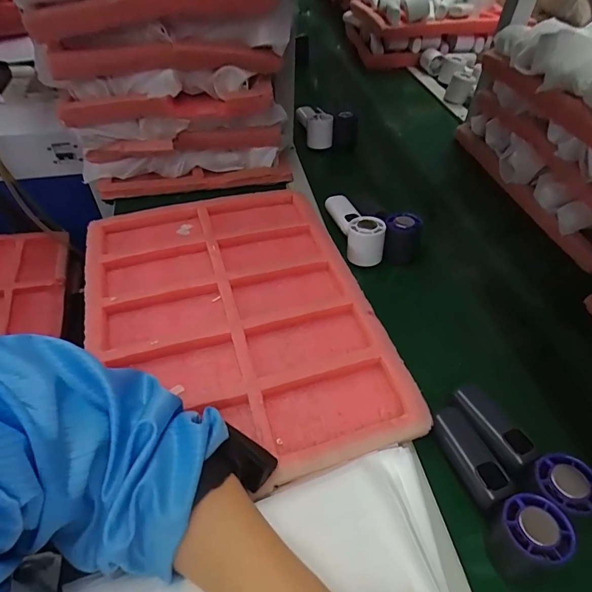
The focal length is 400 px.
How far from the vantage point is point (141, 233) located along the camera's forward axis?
0.594 meters

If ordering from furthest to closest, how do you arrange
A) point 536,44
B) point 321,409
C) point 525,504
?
point 536,44 > point 321,409 > point 525,504

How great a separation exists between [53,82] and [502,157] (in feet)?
2.443

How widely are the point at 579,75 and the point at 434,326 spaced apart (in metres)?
0.584

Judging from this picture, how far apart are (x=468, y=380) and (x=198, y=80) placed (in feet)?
2.254

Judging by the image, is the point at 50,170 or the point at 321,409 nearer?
the point at 321,409

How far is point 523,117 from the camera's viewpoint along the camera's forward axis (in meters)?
0.732

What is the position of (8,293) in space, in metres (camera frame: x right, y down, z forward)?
(-0.559, -0.004, 0.775)

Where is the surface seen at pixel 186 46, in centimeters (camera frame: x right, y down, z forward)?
(-15.4, -35.0, 56.0)

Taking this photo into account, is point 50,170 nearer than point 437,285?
Yes

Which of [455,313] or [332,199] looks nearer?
[332,199]

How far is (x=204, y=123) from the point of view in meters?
0.653

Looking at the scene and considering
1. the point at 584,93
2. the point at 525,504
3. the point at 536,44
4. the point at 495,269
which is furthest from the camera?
the point at 495,269

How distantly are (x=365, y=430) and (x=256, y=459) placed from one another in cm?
11.8

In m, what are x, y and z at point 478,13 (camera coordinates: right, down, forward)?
(0.571, -0.881, 1.246)

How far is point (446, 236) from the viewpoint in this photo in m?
0.950

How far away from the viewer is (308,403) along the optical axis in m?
0.426

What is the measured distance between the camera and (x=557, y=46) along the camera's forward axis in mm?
607

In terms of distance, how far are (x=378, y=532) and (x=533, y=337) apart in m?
0.494

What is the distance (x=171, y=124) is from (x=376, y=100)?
2.610 ft

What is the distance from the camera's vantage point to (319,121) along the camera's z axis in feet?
2.707

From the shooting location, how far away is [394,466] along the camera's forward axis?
1.203 ft

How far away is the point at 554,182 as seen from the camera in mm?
653
